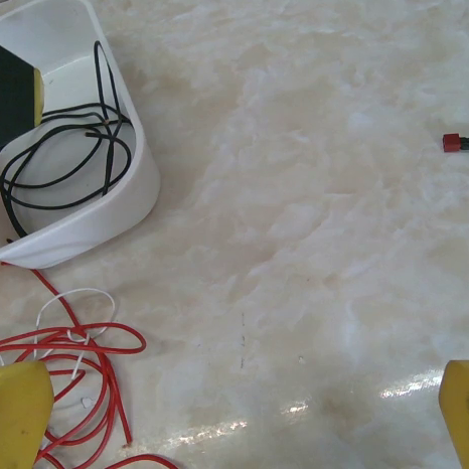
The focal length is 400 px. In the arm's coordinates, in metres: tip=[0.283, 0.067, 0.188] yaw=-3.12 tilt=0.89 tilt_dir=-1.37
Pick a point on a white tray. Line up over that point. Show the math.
White tray: pixel (113, 213)
Going straight down, the gripper lands at: (303, 397)
Offset right in the image: about -0.121 m
Offset up in the image: about 0.121 m
Image right, in the arm's axes = (cos(yaw), sin(yaw)) = (cos(-3.12), sin(-3.12)) = (-1.000, -0.022)
Image up, in the arm's axes = (-sin(yaw), cos(yaw)) = (0.022, -1.000)
Move = offset right * image right + offset up * image up = -0.121 * (-1.000, -0.022) + 0.121 * (0.022, -1.000) = (0.124, -0.118) m
Target = tip + move = (0.283, 0.067) + (0.124, -0.118) = (0.407, -0.051) m
Distance to move = sqrt(0.124^2 + (-0.118)^2) = 0.171 m
Lined up before the move (within 0.02 m)? 0.171 >= 0.02, so no
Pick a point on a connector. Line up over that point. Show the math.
Connector: pixel (452, 143)
Going straight down, the gripper lands at: (303, 397)
Offset right in the image: about 0.124 m
Offset up in the image: about 0.173 m
Image right, in the arm's axes = (cos(yaw), sin(yaw)) = (cos(-3.12), sin(-3.12)) = (-1.000, -0.022)
Image up, in the arm's axes = (-sin(yaw), cos(yaw)) = (0.022, -1.000)
Move = offset right * image right + offset up * image up = 0.124 * (-1.000, -0.022) + 0.173 * (0.022, -1.000) = (-0.120, -0.176) m
Target = tip + move = (0.283, 0.067) + (-0.120, -0.176) = (0.163, -0.109) m
Distance to move = sqrt((-0.120)^2 + (-0.176)^2) = 0.213 m
Lined up before the move (within 0.02 m)? 0.213 >= 0.02, so no
